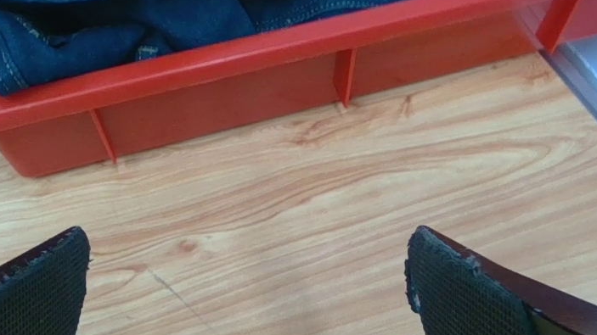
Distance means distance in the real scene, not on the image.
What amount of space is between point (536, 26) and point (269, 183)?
0.649ft

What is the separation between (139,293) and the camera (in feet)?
0.923

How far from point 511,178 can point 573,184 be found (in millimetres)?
34

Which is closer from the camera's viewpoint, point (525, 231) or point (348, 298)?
point (348, 298)

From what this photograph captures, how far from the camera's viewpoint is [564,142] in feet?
1.127

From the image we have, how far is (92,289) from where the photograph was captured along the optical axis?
0.282 meters

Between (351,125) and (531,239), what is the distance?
122 millimetres

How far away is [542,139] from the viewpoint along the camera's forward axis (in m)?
0.345

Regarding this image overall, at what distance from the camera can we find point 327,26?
0.288 m

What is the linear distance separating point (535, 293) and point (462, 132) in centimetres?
25.5

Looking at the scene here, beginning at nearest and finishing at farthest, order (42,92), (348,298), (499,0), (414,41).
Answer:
(42,92) < (348,298) < (499,0) < (414,41)

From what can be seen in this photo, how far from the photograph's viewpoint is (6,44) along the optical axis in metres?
0.245

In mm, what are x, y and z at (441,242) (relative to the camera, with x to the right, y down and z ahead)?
(34, 18, 136)

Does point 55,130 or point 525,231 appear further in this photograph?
point 525,231

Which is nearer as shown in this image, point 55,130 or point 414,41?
point 55,130

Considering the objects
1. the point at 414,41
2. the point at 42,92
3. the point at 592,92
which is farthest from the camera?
the point at 592,92

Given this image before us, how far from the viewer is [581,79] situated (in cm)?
41.8

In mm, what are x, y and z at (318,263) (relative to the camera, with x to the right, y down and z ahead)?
(10, 51, 294)

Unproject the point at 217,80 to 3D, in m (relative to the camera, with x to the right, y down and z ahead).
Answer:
(-0.042, -0.045, 0.282)

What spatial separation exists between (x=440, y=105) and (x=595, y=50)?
0.144m

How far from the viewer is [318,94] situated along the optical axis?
342mm

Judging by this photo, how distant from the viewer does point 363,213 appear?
312 millimetres

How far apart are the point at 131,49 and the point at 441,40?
18.1cm
